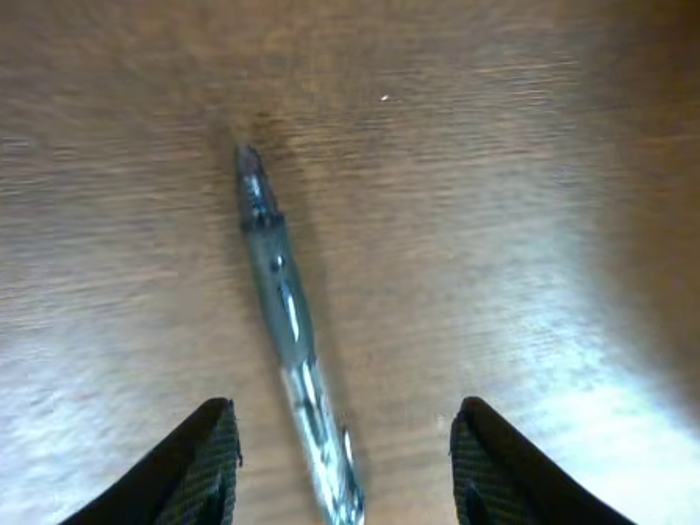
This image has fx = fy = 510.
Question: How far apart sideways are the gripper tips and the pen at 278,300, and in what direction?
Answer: Left 19mm.

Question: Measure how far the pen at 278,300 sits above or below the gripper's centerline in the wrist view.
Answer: Up 3mm.

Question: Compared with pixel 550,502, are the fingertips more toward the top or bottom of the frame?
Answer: Top.

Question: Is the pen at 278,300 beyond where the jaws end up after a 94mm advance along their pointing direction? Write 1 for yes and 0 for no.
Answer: 0

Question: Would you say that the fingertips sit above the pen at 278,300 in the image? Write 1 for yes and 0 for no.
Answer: 0.

